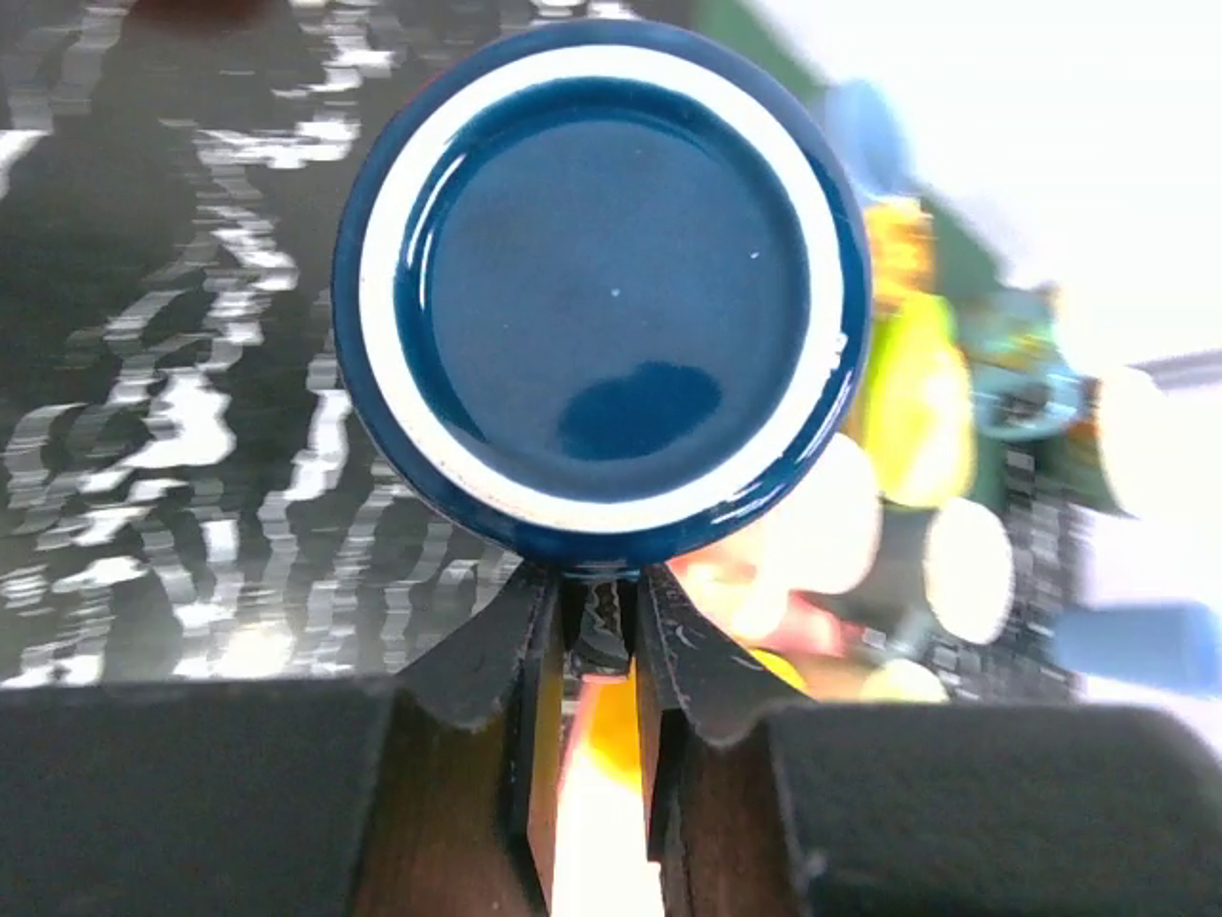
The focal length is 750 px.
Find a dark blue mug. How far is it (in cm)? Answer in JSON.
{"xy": [600, 285], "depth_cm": 11.1}
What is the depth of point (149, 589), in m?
0.28
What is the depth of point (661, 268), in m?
0.11
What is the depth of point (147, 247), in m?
0.29
